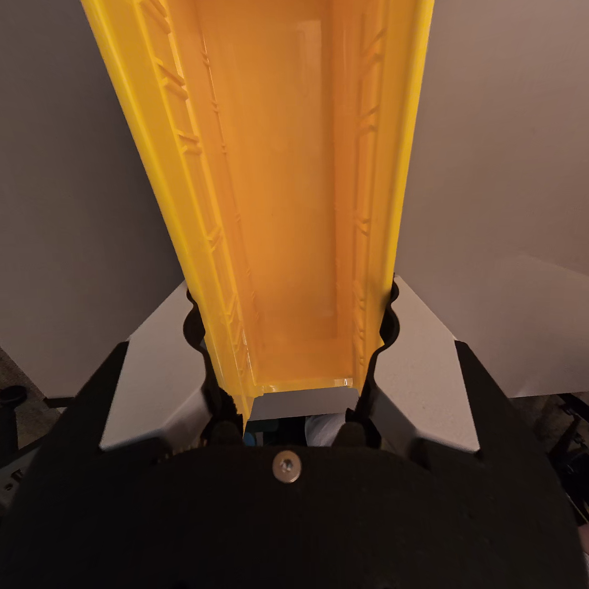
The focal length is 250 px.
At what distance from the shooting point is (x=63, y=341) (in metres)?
0.321

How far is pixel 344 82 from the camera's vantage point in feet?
0.485

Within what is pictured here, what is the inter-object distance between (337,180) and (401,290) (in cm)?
11.5

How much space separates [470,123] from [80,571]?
328mm

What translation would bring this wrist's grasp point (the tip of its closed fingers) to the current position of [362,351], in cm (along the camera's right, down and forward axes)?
(4.7, 5.3, 1.8)

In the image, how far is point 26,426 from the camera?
148.8 centimetres

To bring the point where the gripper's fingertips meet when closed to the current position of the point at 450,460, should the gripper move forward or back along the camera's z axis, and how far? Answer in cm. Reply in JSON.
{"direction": "back", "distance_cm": 9.8}

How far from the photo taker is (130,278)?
281 mm

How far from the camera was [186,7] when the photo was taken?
0.431 ft

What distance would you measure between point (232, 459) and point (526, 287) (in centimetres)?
39.7

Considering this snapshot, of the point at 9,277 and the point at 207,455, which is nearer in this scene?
the point at 207,455

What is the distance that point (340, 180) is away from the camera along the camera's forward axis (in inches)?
7.10

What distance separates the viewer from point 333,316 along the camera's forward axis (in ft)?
0.832

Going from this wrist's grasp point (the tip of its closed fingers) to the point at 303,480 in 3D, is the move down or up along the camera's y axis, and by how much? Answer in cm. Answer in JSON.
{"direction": "down", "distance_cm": 5.1}

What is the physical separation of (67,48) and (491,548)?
338 millimetres

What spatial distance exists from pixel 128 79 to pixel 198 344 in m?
0.099

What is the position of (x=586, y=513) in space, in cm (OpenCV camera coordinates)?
(159.6, 120.0, 135.2)

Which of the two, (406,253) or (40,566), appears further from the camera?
(406,253)

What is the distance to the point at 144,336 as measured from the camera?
0.088m

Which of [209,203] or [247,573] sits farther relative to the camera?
[209,203]

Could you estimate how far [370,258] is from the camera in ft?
0.443

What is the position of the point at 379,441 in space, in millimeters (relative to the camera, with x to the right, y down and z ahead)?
(58, 101, 170)

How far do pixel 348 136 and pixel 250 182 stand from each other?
8.1 cm

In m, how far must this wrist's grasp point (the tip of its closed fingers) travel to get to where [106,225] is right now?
0.222

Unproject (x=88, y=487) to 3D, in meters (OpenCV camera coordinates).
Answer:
(-0.042, 0.040, 0.051)

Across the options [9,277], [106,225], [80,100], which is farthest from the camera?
[9,277]

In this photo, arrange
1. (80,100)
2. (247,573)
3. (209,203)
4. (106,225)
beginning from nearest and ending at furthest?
(247,573) → (209,203) → (80,100) → (106,225)
